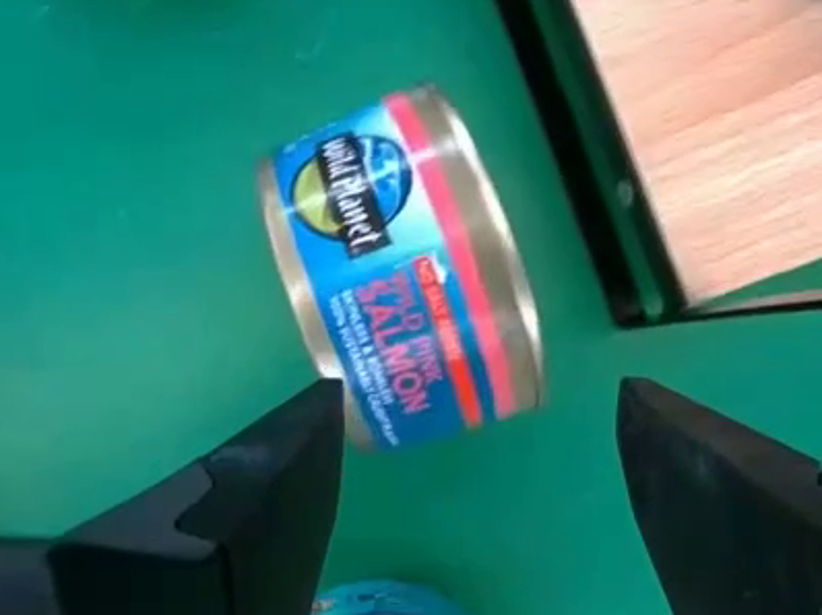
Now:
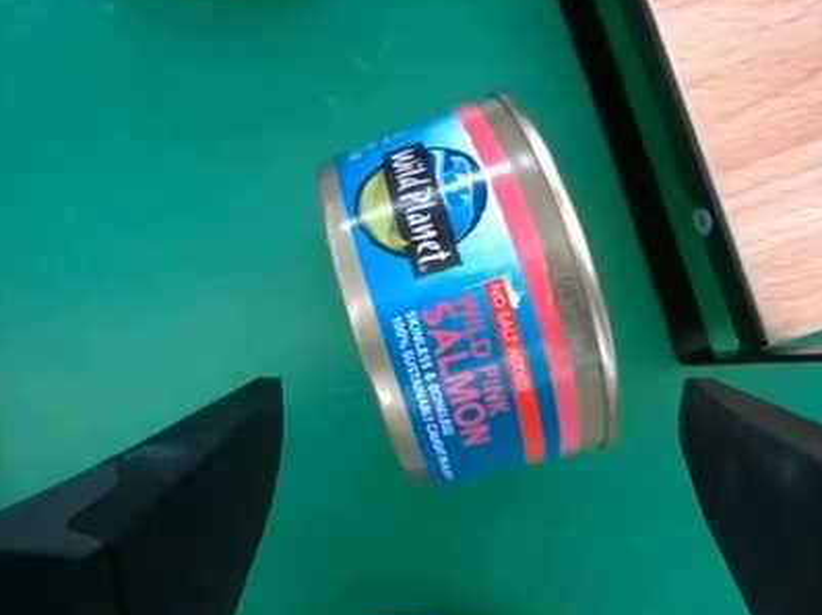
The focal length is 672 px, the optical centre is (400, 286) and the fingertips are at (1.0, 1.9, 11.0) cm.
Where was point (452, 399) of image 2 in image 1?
[390, 370]
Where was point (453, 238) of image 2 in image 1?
[382, 220]
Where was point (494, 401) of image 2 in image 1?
[429, 370]
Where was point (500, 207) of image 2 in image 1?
[425, 190]
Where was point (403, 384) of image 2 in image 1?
[343, 359]
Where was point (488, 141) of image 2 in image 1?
[414, 128]
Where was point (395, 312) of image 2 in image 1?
[332, 292]
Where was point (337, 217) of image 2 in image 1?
[275, 206]
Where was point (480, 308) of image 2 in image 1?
[410, 284]
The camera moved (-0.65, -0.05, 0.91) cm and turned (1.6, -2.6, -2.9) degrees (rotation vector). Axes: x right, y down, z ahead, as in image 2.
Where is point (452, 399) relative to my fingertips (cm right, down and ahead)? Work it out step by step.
Same point in image 1: (390, 370)
Lens distortion: small
With the camera's turn undone = (390, 370) rotated by (-1.6, 2.6, 2.9) degrees = (416, 389)
Parallax in x = 416 - 452 = -36 px
Pixels from centre = 416 - 400 = 16 px
Depth = (focal length × move right - pixels from centre × move ahead) / parallax = (672 × (-0.65) - 16 × 0.91) / (-36) = (-436.8 - 14.56) / (-36) = -451.36 / (-36) = 12.5 cm
Right of the camera = (x - centre x) × depth / focal length = (452 - 400) × 12.5 / 672 = 1.0 cm
Down from the camera = (y - centre y) × depth / focal length = (399 - 286) × 12.5 / 672 = 2.1 cm
Offset = (right, down, depth) - fingertips = (1.0, 2.1, 12.5) - (1.0, 1.9, 11.0) = (0.0, 0.2, 1.5) cm
Is that point where the fingertips would close? maybe
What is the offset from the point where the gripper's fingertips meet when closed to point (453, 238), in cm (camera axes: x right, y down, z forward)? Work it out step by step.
Same point in image 1: (382, 220)
Lens distortion: small
With the camera's turn undone = (382, 220) rotated by (-1.6, 2.6, 2.9) degrees = (415, 239)
Parallax in x = 415 - 453 = -38 px
Pixels from centre = 415 - 400 = 15 px
Depth = (focal length × move right - pixels from centre × move ahead) / parallax = (672 × (-0.65) - 15 × 0.91) / (-38) = (-436.8 - 13.65) / (-38) = -450.45 / (-38) = 11.9 cm
Right of the camera = (x - centre x) × depth / focal length = (453 - 400) × 11.9 / 672 = 0.9 cm
Down from the camera = (y - centre y) × depth / focal length = (238 - 286) × 11.9 / 672 = -0.9 cm
Offset = (right, down, depth) - fingertips = (0.9, -0.9, 11.9) - (1.0, 1.9, 11.0) = (-0.1, -2.8, 0.9) cm
Is that point where the fingertips would close? no
